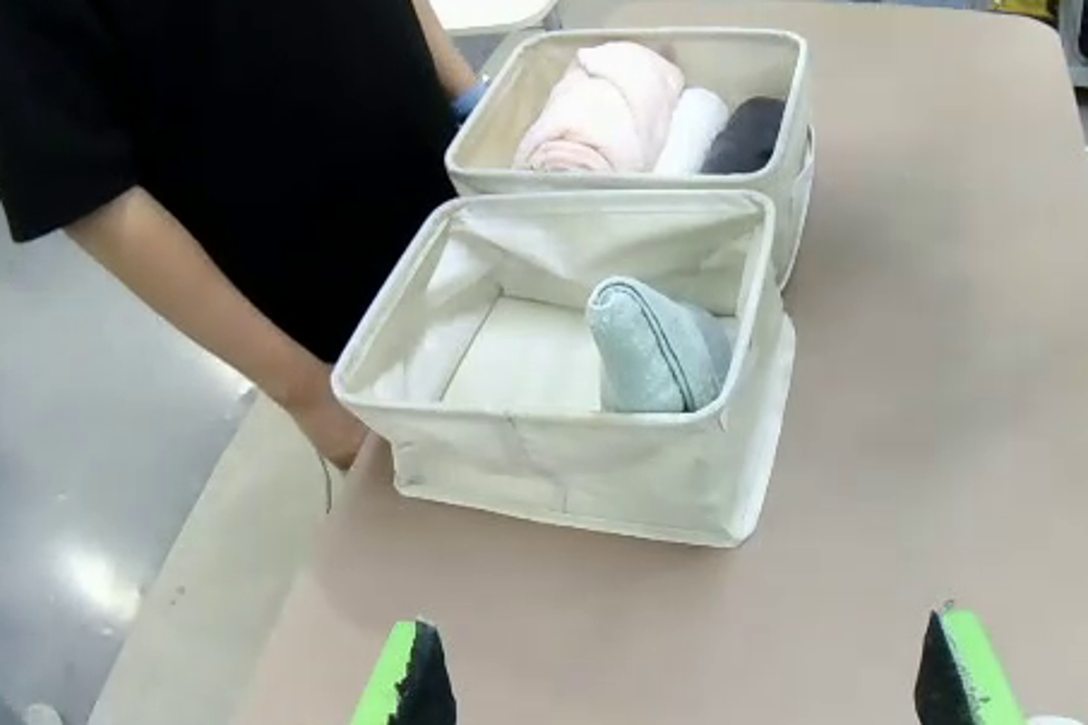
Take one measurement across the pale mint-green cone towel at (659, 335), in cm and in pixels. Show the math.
Actual size ≈ 7.1 cm
Edge pixels: (659, 294), (659, 411)
Apparent size = 411 - 294 = 117 px
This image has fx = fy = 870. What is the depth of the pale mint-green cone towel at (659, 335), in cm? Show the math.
Distance = focal length * actual size / apparent size = 870 * 7.1 / 117 = 52.8 cm
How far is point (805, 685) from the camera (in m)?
0.517
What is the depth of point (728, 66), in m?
0.778
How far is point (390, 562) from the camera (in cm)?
61.1
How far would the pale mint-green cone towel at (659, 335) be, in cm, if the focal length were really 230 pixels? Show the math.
Distance = focal length * actual size / apparent size = 230 * 7.1 / 117 = 14.0 cm
